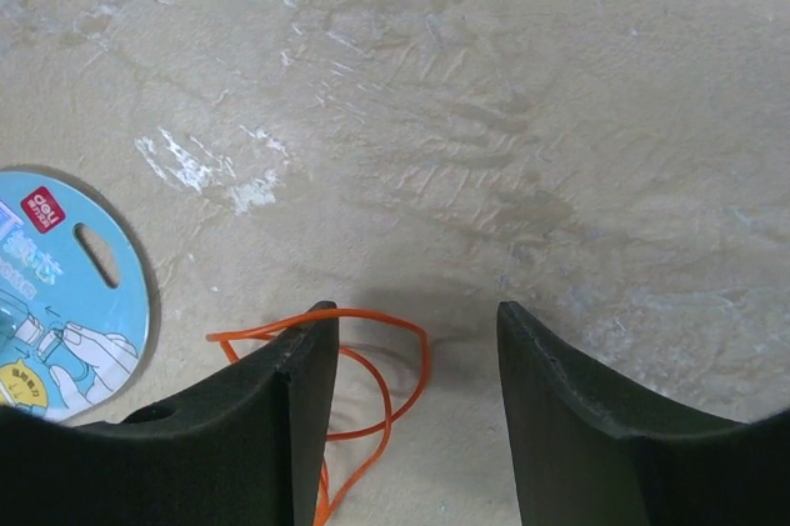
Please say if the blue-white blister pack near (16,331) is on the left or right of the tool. left
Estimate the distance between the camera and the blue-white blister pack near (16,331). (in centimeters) approx. 17.8 centimeters
